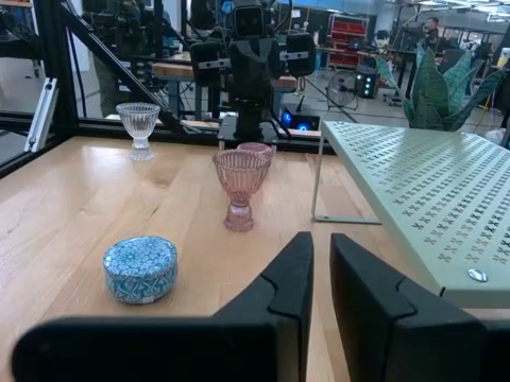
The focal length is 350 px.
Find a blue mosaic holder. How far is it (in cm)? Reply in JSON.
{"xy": [140, 259], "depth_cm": 29.1}
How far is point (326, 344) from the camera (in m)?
0.280
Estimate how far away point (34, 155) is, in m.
0.565
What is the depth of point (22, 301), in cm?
28.3
